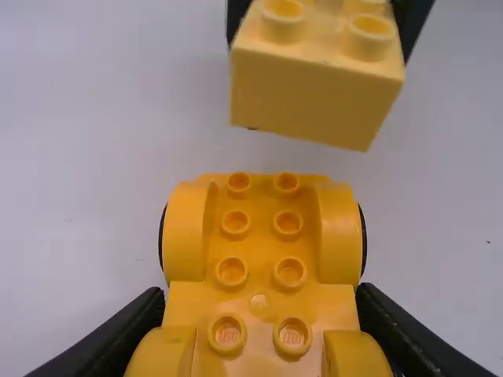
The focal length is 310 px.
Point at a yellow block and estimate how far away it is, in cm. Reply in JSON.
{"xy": [318, 68], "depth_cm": 5.8}
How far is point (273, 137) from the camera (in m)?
0.153
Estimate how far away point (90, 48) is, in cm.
20.3
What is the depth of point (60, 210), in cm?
12.5
